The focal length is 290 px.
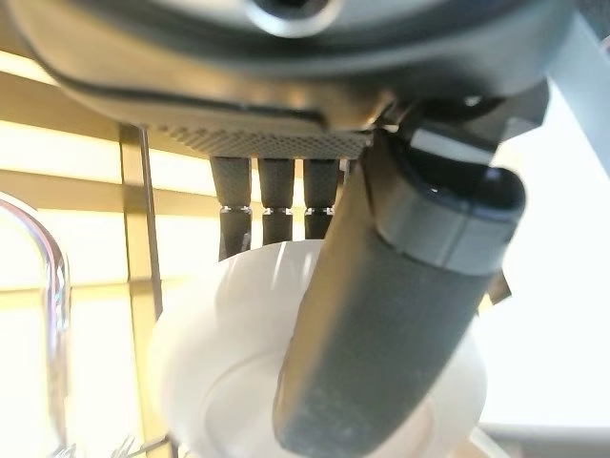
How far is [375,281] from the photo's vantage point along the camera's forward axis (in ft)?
0.202

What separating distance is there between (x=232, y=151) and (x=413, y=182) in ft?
0.168

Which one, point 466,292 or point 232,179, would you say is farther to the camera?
point 232,179

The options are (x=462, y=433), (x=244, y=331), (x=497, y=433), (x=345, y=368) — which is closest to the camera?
(x=345, y=368)

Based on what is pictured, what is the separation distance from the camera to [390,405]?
0.077 metres

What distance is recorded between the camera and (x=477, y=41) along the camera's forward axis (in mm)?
40

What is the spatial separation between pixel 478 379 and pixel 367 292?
0.383ft

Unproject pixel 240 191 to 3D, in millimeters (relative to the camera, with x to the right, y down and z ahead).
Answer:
(-35, -23, 131)

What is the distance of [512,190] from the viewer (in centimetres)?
5.5

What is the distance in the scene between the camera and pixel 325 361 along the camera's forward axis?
7.3 cm

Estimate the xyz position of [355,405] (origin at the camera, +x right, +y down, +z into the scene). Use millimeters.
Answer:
(10, 43, 78)

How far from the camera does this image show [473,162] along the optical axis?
2.10 inches

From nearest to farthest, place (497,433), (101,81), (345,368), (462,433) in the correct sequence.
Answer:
(101,81)
(345,368)
(462,433)
(497,433)

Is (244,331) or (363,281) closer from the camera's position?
(363,281)

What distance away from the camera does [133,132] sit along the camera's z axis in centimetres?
56.1

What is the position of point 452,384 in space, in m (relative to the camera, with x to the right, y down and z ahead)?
(0.063, 0.066, 0.137)

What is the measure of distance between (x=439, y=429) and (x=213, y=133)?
17.2 centimetres

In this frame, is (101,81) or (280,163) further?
(280,163)

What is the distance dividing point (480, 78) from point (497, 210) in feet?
0.073

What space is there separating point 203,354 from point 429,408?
108 mm

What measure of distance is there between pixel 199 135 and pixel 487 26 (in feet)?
0.192

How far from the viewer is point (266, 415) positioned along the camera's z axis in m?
0.119

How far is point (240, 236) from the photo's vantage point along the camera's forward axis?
0.137m
